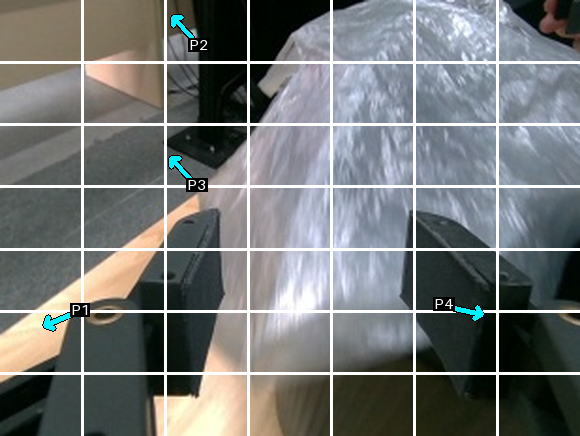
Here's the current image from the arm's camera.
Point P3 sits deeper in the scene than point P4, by 1.7 m.
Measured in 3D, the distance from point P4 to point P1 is 0.4 m.
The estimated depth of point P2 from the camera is 1.9 m.
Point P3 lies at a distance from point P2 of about 0.7 m.
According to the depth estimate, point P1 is 0.4 m from the camera.
